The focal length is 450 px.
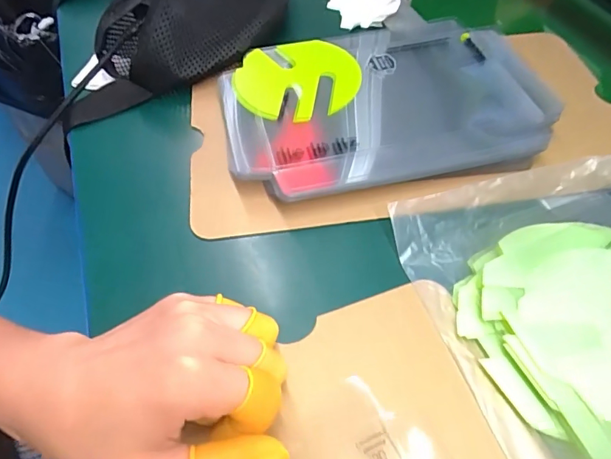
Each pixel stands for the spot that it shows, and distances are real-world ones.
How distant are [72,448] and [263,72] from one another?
0.290 meters

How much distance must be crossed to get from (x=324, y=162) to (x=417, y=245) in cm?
8.1

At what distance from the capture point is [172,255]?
0.293 meters

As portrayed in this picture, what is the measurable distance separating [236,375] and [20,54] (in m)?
0.784

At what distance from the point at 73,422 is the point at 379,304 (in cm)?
16.2

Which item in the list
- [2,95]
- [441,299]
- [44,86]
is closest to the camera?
[441,299]

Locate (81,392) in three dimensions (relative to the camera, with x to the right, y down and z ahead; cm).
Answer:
(-9.1, 6.6, 18.2)

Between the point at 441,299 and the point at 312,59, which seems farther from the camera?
the point at 312,59

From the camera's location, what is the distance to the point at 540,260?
0.257m

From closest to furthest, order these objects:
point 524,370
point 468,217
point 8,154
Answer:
point 524,370
point 468,217
point 8,154

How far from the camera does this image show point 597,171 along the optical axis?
0.300 meters

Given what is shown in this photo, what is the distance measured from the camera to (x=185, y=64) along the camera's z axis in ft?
1.211

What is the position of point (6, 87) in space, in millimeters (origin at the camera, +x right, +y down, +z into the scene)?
(-550, -261, 825)

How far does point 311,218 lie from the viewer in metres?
0.297

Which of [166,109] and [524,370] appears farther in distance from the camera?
[166,109]

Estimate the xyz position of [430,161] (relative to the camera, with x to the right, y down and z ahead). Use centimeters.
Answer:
(8.2, -4.5, 29.4)

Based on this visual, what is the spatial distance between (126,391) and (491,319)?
0.183m

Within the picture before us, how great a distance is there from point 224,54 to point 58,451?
12.09 inches

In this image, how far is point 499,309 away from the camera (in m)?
0.242

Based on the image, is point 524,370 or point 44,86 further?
point 44,86

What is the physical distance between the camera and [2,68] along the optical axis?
78.6cm

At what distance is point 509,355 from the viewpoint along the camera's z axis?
0.765 ft

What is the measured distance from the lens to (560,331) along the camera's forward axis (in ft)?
0.770
